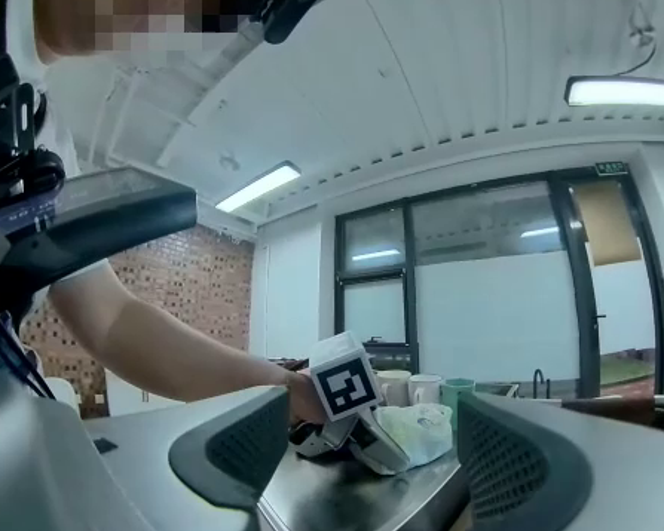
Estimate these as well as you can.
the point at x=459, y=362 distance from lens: 1.80 meters
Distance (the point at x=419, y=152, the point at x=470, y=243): 1.09 meters
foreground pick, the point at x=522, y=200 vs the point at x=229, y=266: the point at x=522, y=200
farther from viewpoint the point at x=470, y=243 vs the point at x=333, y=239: the point at x=333, y=239
